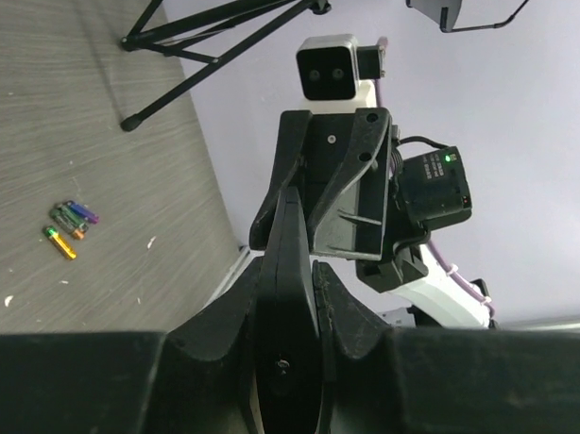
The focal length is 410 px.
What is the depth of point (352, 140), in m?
0.260
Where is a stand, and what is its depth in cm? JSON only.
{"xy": [247, 8], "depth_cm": 55.1}
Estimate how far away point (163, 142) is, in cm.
67.1
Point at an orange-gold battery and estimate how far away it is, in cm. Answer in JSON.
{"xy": [49, 230], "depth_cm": 41.8}
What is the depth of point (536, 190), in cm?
78.6
